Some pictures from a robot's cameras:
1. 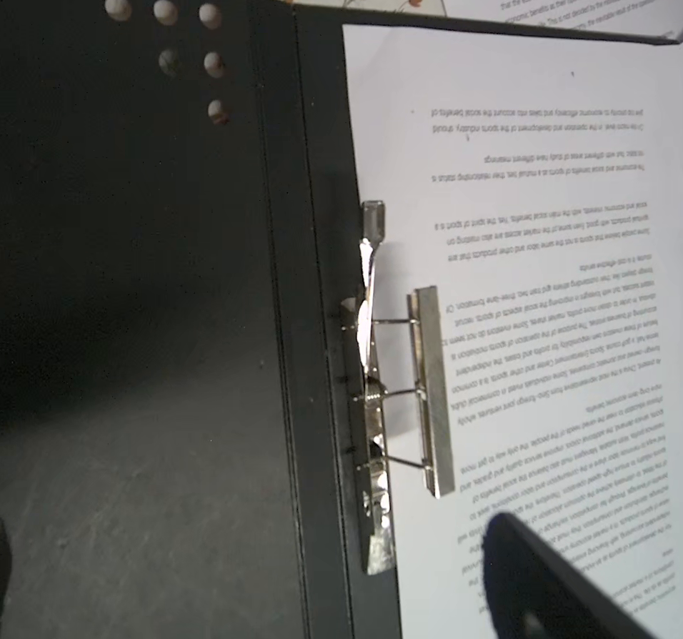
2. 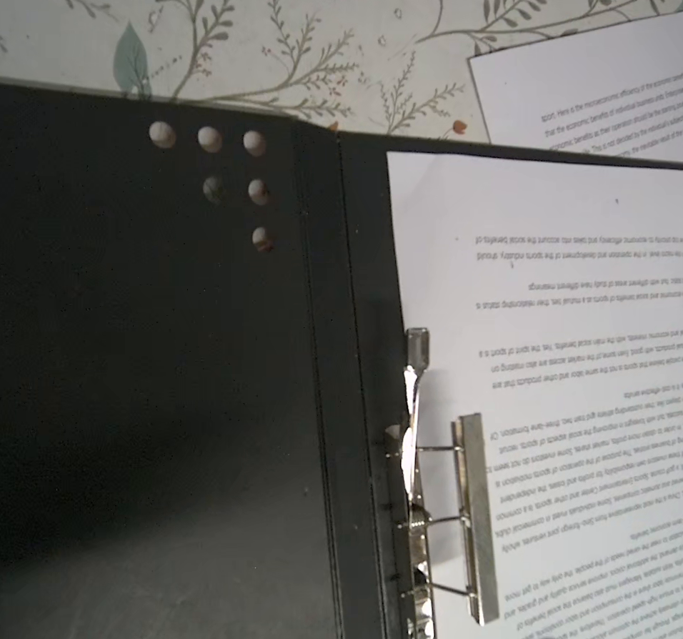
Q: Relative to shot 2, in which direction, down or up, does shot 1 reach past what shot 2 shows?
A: down
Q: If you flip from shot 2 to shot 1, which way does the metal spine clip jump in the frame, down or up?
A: up
